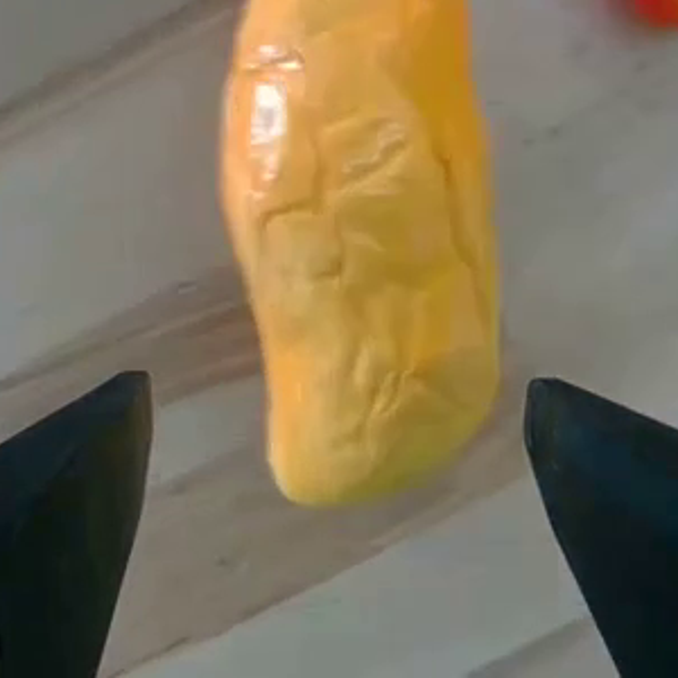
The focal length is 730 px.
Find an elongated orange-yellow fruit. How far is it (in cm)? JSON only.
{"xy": [360, 204], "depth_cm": 12.9}
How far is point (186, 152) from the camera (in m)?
0.175
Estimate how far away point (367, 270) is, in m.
0.132
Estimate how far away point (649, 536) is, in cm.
7.8
